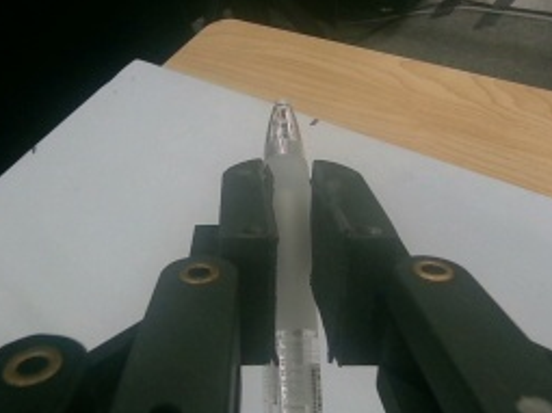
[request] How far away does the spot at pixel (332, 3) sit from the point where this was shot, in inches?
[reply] Roughly 59.8 in
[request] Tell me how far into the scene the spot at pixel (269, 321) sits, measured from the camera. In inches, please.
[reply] Roughly 3.2 in
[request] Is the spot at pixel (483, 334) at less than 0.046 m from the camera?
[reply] No
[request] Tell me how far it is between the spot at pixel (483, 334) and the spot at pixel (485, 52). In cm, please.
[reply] Roughly 151.3 cm
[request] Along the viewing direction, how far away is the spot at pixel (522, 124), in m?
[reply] Roughly 0.314 m
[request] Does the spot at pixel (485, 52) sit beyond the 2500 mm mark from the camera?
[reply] No
